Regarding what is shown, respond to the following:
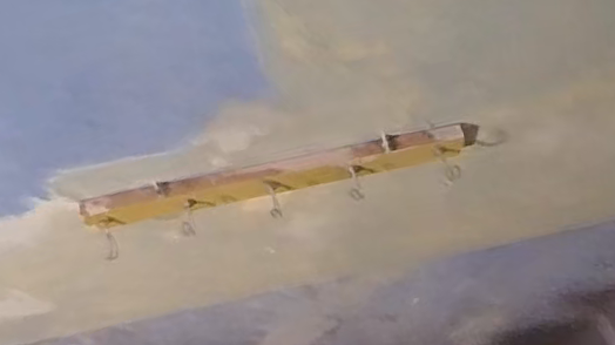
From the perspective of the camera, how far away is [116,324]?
997 millimetres

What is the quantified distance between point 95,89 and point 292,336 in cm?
71.1

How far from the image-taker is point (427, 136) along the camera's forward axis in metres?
0.70

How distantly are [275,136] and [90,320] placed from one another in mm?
472

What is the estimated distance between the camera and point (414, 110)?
664 millimetres

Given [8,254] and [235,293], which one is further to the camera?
[235,293]

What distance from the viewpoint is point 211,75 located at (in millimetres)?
581

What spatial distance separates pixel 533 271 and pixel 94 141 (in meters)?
0.97

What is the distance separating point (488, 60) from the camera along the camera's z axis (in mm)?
634

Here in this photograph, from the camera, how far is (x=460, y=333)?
145.9 cm

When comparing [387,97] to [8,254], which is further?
[8,254]

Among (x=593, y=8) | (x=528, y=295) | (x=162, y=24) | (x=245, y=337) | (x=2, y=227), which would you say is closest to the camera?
(x=162, y=24)

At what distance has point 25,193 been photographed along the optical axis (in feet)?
2.17

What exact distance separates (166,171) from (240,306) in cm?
41.6

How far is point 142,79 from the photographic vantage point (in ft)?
1.87

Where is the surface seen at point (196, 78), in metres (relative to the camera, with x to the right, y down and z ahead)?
(-0.095, -0.081, 0.581)

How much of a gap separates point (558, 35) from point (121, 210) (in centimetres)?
46.1

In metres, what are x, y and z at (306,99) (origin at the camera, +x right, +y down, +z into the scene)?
(-0.001, -0.068, 0.630)

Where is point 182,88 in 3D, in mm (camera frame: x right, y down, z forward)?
(-108, -73, 589)

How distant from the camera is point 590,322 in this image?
1299 mm

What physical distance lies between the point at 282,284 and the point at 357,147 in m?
0.38

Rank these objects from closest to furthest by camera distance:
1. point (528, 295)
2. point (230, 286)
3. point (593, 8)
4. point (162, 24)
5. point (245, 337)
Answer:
point (162, 24) → point (593, 8) → point (230, 286) → point (245, 337) → point (528, 295)

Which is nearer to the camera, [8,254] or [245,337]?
[8,254]
